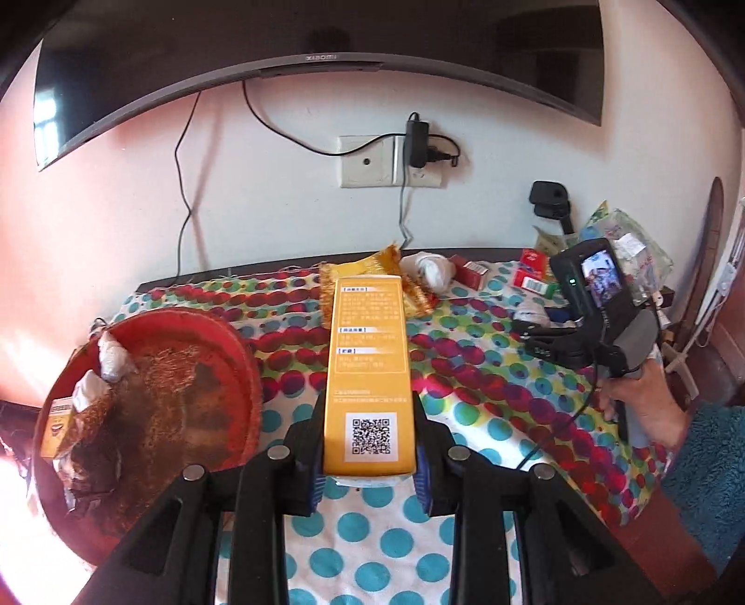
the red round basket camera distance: 276 mm
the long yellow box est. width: 30 mm
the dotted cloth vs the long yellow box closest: the long yellow box
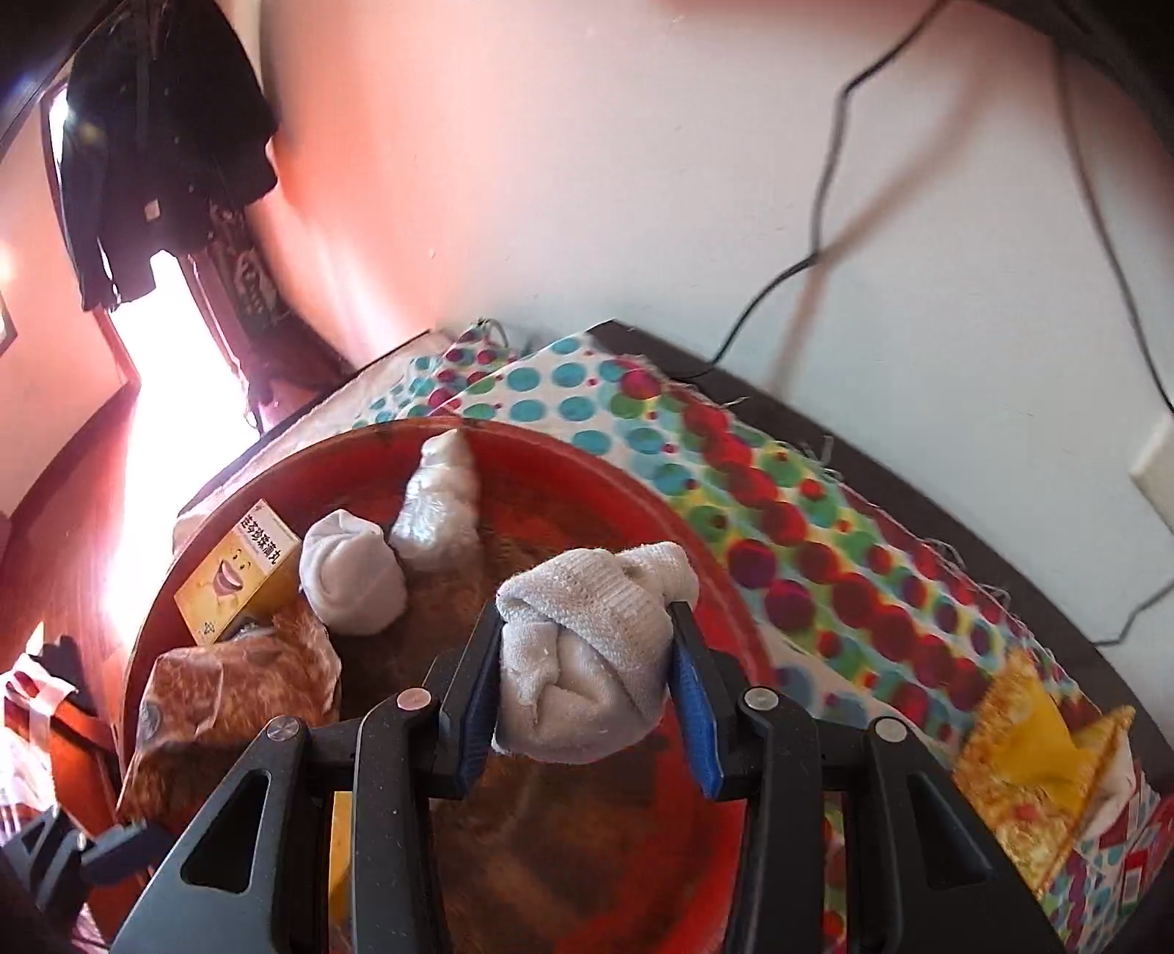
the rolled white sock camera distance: 95 mm
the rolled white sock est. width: 38 mm
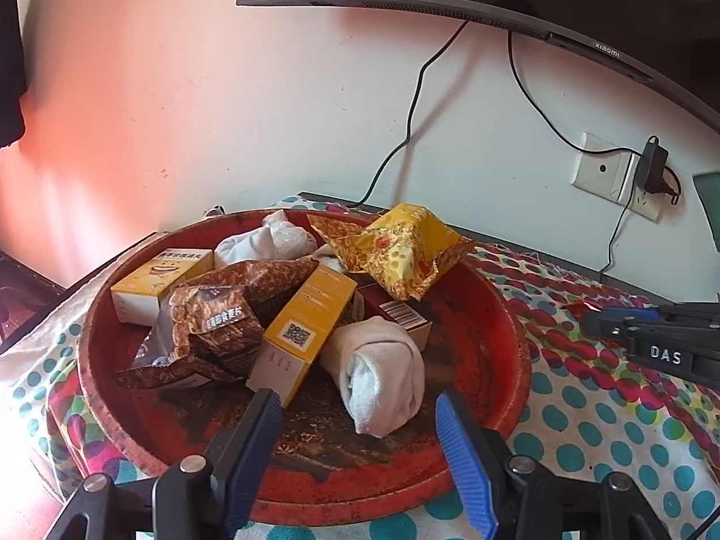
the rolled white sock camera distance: 170 mm
